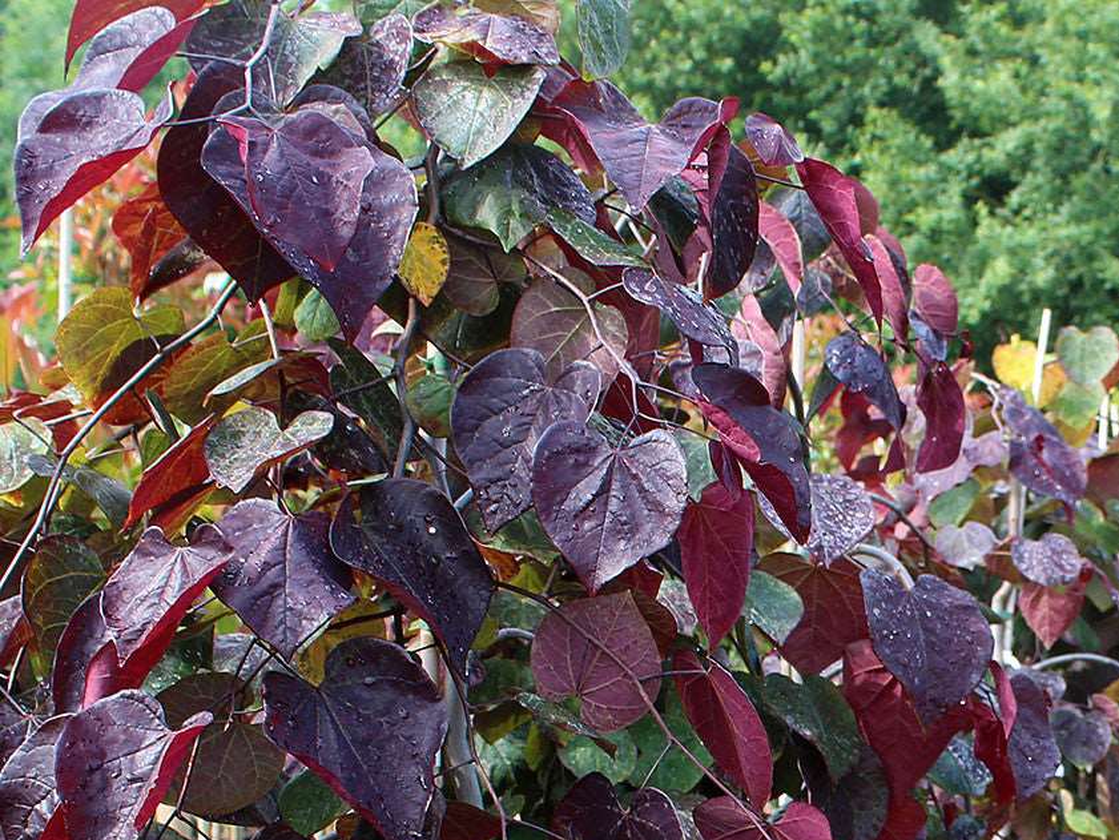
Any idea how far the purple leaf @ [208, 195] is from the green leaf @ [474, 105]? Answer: 0.14 m
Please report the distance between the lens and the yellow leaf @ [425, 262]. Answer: 1.27 m
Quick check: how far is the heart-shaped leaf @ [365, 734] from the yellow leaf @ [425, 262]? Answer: 0.26 m
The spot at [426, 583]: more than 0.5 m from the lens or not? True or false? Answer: True
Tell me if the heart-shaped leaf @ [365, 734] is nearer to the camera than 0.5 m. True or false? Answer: False
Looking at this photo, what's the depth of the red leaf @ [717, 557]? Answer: 1.28 m
